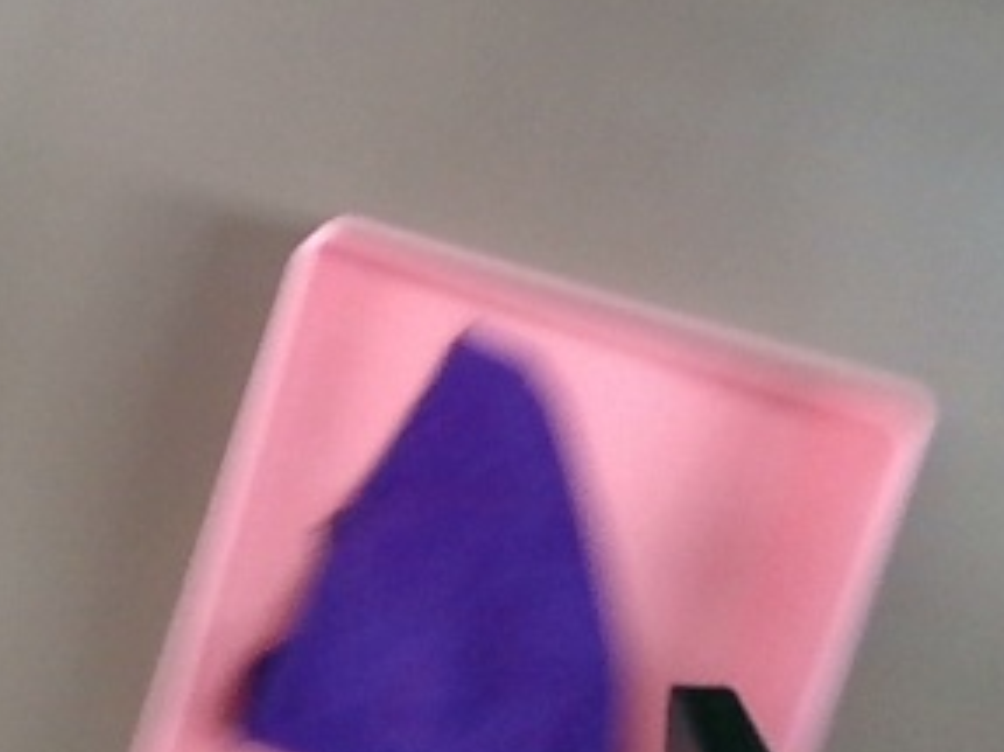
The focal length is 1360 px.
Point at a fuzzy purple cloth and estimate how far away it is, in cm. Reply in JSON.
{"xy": [446, 662], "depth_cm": 56.8}
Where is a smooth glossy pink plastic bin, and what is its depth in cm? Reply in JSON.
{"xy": [739, 463], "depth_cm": 60.0}
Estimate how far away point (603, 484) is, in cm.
60.3
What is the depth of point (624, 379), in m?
0.599
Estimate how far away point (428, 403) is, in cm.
59.3
